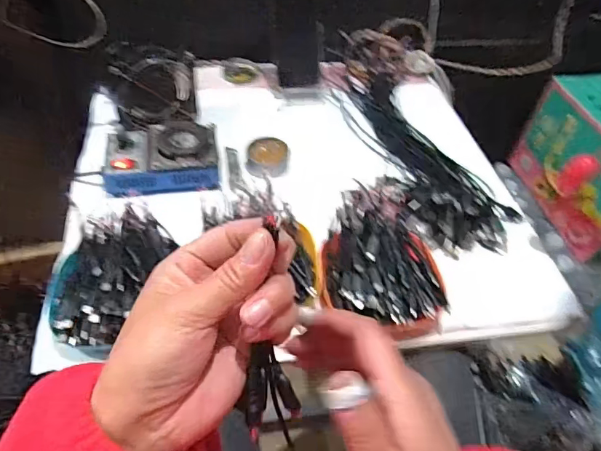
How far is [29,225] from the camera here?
1.102 m

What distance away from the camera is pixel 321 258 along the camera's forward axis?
0.542 m

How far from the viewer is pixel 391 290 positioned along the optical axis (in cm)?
50.0

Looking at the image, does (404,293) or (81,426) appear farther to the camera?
(404,293)

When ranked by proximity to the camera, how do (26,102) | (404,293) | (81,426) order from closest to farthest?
(81,426) < (404,293) < (26,102)

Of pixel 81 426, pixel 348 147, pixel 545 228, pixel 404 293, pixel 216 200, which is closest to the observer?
pixel 81 426

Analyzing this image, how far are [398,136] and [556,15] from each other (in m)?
0.424

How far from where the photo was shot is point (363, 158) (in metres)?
0.713

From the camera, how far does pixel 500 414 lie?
0.823 m

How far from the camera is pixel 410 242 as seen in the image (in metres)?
0.548

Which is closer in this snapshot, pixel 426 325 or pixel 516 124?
pixel 426 325

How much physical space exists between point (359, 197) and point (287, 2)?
1.256 ft

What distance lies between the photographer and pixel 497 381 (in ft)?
2.783

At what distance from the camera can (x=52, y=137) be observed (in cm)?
97.6

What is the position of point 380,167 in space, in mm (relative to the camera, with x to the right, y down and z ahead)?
(119, -85, 698)

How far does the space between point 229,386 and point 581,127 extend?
0.937 metres

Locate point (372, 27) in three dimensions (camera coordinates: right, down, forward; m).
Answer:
(0.130, -0.359, 0.855)

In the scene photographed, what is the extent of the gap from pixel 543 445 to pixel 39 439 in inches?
31.95

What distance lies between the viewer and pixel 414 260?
53.0 centimetres

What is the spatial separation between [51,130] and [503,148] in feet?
3.372

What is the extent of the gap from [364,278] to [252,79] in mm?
486

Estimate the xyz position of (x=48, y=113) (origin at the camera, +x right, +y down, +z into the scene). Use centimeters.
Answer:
(-50.4, -22.3, 94.3)

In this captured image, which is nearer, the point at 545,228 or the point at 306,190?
the point at 306,190
